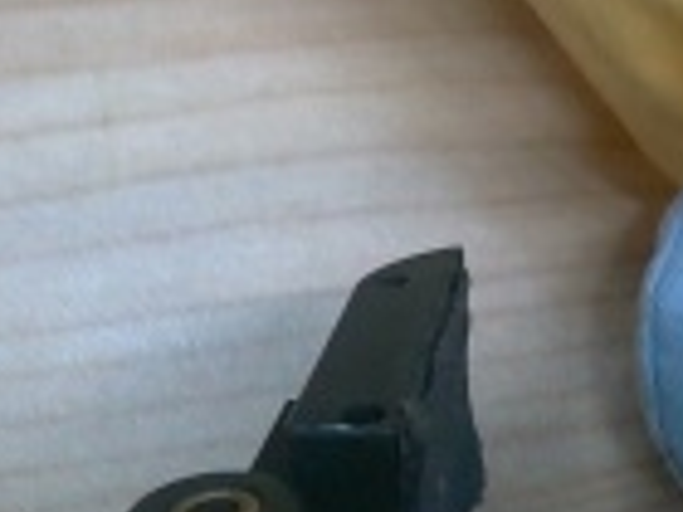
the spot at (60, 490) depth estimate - 0.121 metres
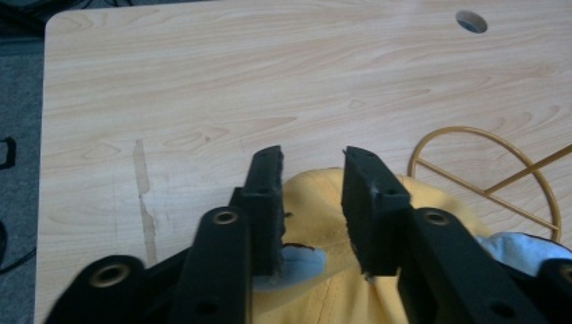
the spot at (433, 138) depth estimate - 0.321 metres
